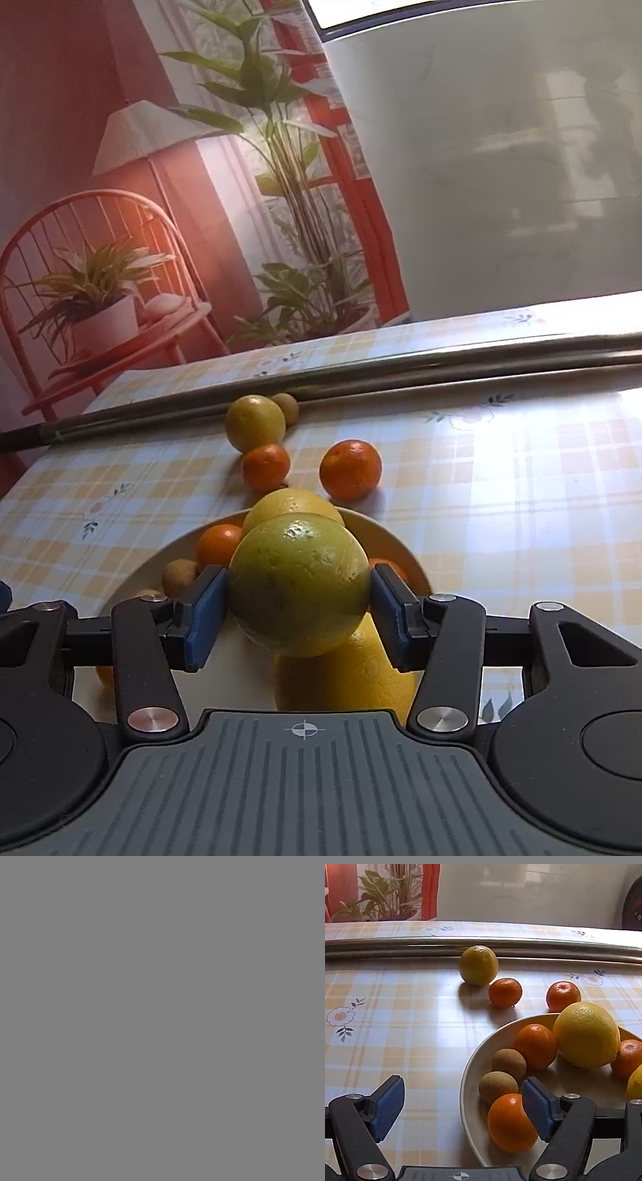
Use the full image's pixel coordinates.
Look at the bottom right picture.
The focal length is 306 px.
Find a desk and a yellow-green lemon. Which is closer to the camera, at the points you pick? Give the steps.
Desk: pixel (325, 1028), depth ≈ 28.9 cm
Yellow-green lemon: pixel (478, 964), depth ≈ 33.4 cm
Compare the depths: 28.9 < 33.4
Closer: desk
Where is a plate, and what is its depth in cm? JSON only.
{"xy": [468, 1101], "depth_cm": 20.7}
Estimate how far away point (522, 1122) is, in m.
0.179
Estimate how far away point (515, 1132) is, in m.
0.177
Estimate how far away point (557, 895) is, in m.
1.443
